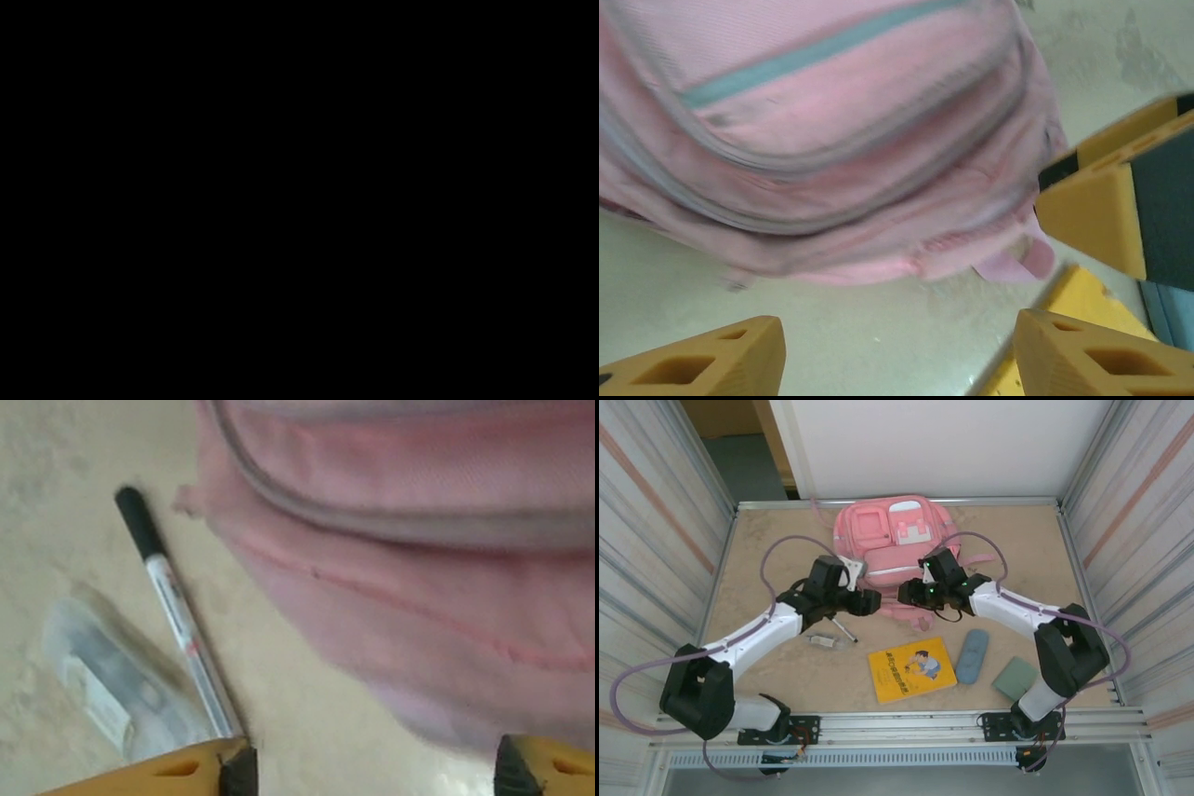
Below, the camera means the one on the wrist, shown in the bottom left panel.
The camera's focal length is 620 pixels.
the pen at (x=180, y=628) left-right relation to gripper = Left.
the pen at (x=180, y=628) forward separation from the jaw tips along the gripper's axis = 6.6 in.
